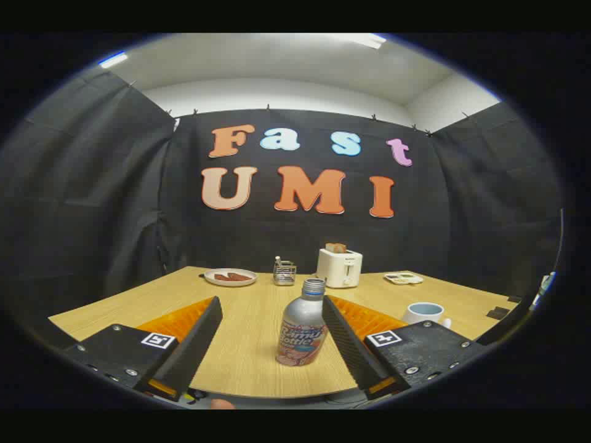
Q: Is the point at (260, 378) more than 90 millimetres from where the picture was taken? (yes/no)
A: Yes.
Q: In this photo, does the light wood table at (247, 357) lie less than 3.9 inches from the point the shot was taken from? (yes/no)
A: No.
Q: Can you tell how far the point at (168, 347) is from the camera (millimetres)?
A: 55 millimetres.
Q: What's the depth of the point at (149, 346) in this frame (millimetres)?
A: 51 millimetres.
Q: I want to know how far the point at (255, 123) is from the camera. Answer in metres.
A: 0.903 metres.
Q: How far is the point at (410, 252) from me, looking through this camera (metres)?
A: 0.907 metres.
